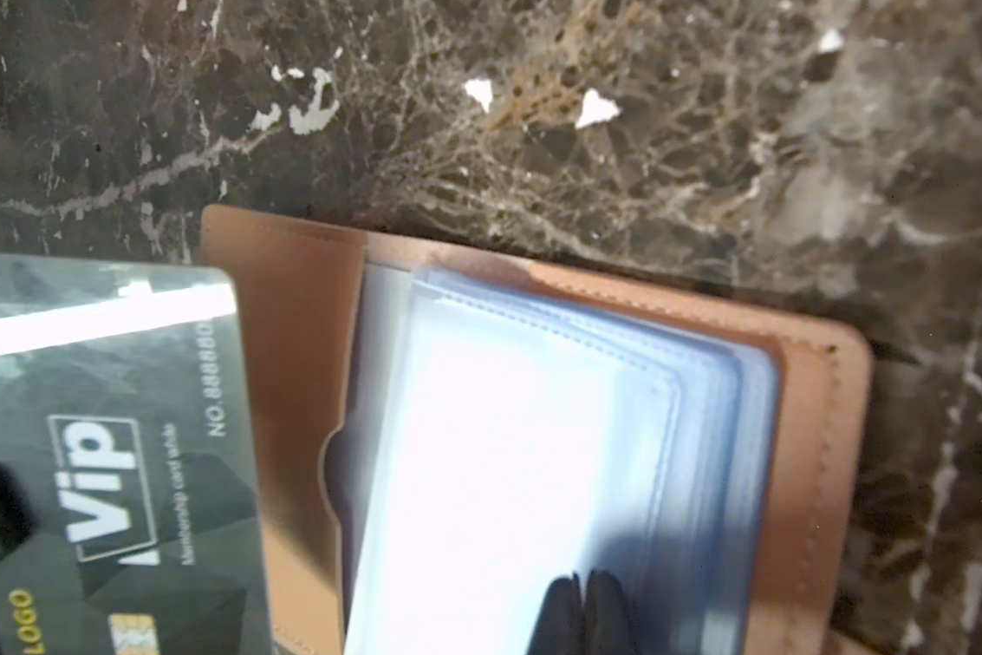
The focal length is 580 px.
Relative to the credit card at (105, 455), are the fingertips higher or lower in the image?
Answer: lower
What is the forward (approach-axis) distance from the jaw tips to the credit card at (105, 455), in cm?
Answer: 1.7
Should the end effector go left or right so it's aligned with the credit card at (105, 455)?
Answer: left
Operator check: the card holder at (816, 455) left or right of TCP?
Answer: right
